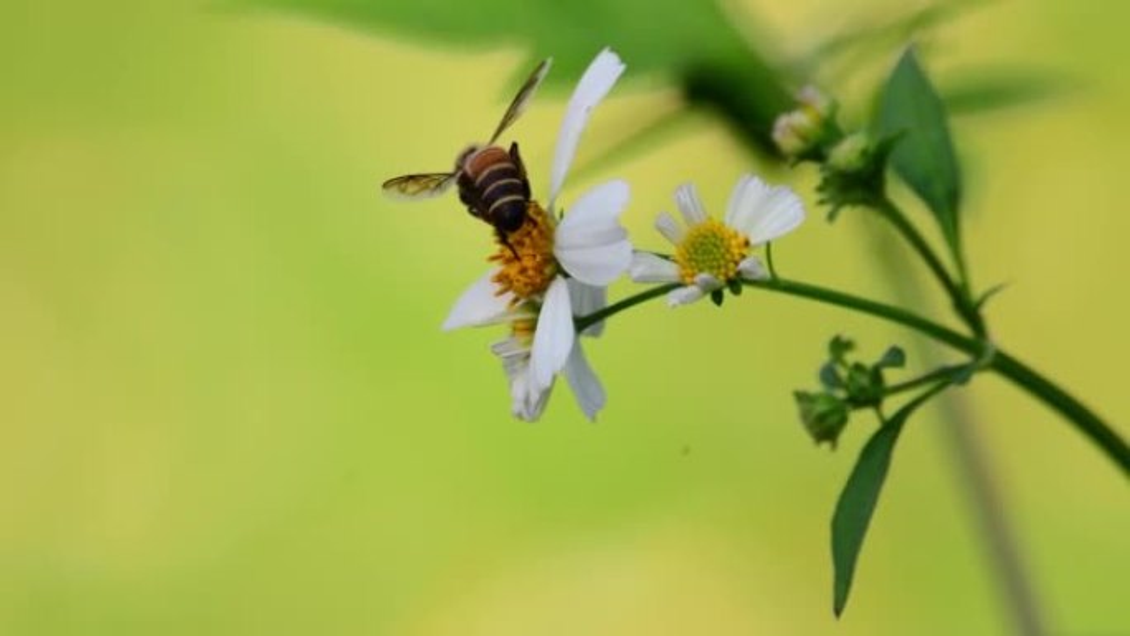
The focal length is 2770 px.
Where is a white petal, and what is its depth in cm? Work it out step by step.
Pixel: (580, 114)
Opposite edges: (549, 207), (608, 50)
Apparent span = √((608 - 549)² + (207 - 50)²) = 168 px
Actual span ≈ 1.3 cm
Distance = focal length × actual span / apparent span = 2770 × 1.3 / 168 = 21.4 cm
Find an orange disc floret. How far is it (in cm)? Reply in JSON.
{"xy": [527, 256], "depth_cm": 22.3}
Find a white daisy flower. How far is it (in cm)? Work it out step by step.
Pixel: (555, 271)
Opposite edges: (519, 417), (608, 50)
Apparent span = √((608 - 519)² + (417 - 50)²) = 378 px
Actual span ≈ 3.0 cm
Distance = focal length × actual span / apparent span = 2770 × 3.0 / 378 = 22.0 cm
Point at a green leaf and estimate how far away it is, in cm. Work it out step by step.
Pixel: (864, 498)
Opposite edges: (833, 608), (939, 385)
Apparent span = √((939 - 833)² + (608 - 385)²) = 247 px
Actual span ≈ 1.9 cm
Distance = focal length × actual span / apparent span = 2770 × 1.9 / 247 = 21.3 cm
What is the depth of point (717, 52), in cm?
29.4
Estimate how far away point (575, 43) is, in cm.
28.3
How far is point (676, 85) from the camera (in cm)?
29.8
